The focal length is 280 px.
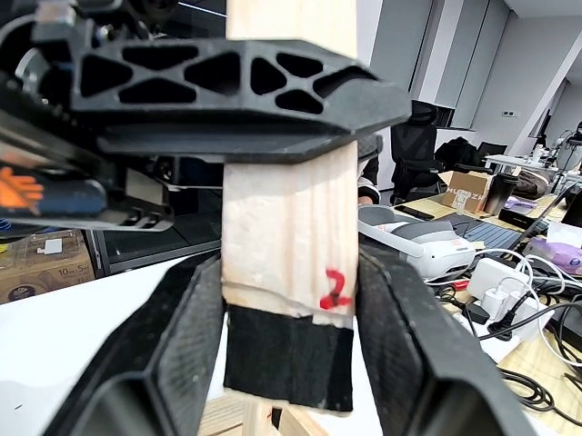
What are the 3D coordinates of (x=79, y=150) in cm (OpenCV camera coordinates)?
(-5.2, -2.1, 6.8)

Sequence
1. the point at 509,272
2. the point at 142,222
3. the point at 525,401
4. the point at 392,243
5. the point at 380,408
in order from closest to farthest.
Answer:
the point at 380,408 < the point at 142,222 < the point at 525,401 < the point at 509,272 < the point at 392,243

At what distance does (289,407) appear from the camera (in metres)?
0.08

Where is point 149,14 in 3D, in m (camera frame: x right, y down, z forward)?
(-0.051, -0.080, 0.099)

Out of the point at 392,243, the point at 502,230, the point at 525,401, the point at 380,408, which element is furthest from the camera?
the point at 502,230

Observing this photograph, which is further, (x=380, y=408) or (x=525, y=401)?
(x=525, y=401)

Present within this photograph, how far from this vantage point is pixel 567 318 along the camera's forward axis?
0.52 m

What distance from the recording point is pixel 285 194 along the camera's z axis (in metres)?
0.08

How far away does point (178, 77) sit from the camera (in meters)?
0.07

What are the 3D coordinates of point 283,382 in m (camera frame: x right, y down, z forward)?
(-0.002, 0.045, 0.084)

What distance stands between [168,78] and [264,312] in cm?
6.6

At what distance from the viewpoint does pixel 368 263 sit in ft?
0.25

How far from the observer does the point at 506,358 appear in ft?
1.46

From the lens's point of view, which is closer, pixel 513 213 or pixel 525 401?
pixel 525 401

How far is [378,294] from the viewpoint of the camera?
0.07 meters

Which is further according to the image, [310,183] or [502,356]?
[502,356]

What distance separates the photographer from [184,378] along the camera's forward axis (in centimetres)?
6.1

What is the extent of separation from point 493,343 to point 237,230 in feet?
1.70

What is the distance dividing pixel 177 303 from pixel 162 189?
0.06 m

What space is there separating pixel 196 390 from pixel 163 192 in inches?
2.72

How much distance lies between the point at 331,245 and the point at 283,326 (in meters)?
0.03

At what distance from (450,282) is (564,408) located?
255 mm

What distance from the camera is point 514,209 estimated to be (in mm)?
1164
